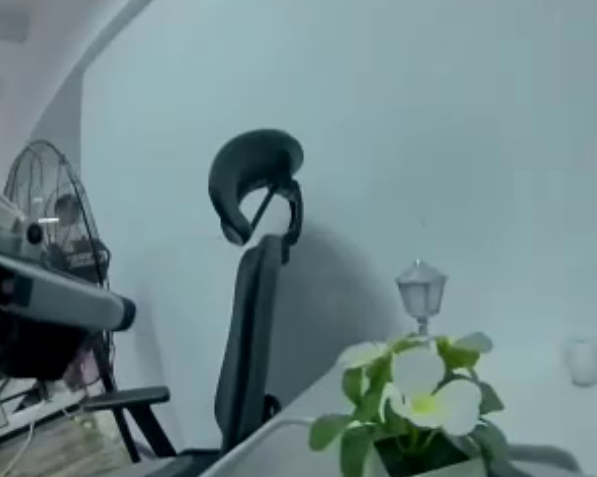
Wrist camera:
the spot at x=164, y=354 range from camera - 103.6 centimetres.
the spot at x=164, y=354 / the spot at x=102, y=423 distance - 139.0 centimetres.
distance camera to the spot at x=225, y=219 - 38.6 centimetres.
